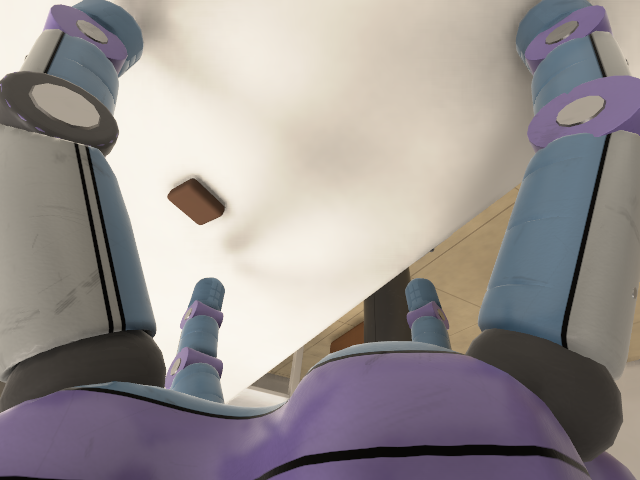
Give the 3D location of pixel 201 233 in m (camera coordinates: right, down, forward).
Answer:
(-0.091, -0.005, 0.228)

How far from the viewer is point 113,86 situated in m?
0.089

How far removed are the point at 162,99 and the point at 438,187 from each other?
15.9cm

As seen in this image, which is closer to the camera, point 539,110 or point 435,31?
point 539,110

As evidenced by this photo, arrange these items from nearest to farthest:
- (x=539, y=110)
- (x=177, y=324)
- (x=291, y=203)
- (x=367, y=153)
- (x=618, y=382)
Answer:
(x=539, y=110) < (x=367, y=153) < (x=291, y=203) < (x=177, y=324) < (x=618, y=382)

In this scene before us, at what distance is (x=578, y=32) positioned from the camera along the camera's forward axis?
85 millimetres

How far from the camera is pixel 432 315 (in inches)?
7.42

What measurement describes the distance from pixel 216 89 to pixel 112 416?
146 millimetres

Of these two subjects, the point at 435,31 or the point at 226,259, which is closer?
the point at 435,31

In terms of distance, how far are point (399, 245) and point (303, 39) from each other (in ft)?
0.470

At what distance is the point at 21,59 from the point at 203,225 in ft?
0.404

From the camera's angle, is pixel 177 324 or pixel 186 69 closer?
pixel 186 69

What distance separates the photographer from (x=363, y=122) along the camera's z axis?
0.497 feet

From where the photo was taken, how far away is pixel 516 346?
5.1 centimetres

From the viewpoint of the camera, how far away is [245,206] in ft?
0.664

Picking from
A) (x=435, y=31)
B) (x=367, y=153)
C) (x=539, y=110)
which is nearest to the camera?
(x=539, y=110)

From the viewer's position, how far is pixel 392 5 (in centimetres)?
11.6

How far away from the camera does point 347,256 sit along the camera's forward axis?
9.13 inches

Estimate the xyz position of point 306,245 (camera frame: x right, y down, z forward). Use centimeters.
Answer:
(-1.0, 0.4, 22.7)

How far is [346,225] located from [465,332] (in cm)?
189.5

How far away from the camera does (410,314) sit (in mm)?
201

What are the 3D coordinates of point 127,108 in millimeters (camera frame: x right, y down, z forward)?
(-102, -70, 158)

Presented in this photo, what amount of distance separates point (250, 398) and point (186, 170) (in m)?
1.658
